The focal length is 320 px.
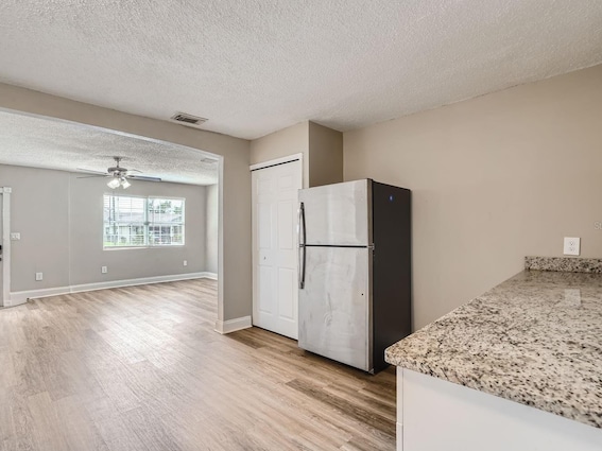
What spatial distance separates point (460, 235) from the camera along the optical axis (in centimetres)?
288

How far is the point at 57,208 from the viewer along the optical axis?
5.99 m

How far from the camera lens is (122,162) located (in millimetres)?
5439

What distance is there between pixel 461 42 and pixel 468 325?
1.83m

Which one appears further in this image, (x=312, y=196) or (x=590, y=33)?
(x=312, y=196)

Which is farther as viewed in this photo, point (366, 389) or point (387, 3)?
point (366, 389)

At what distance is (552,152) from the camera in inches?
95.8

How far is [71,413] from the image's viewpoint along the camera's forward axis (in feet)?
7.00

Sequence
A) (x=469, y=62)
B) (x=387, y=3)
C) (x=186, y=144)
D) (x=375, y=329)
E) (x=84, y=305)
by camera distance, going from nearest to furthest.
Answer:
(x=387, y=3), (x=469, y=62), (x=375, y=329), (x=186, y=144), (x=84, y=305)

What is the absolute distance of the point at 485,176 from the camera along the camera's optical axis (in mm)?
2747

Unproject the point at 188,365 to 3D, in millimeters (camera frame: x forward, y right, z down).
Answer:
(2893, -1038, 1291)

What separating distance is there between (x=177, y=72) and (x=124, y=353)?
2.72 m

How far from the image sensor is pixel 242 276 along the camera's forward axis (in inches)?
159

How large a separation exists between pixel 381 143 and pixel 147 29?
94.8 inches

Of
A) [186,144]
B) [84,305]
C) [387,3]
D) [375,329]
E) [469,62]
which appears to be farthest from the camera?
[84,305]

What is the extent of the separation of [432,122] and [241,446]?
10.0 feet

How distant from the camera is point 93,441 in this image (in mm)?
1851

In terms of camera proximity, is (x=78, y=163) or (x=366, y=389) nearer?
(x=366, y=389)

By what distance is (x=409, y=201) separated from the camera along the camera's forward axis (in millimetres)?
3184

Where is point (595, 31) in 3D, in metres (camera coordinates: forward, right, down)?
(1.90, 1.75, -1.15)

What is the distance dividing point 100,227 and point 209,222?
8.08ft

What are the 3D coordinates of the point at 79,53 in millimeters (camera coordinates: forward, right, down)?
(2101, -1492, -1155)

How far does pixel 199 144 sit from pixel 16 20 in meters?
2.00
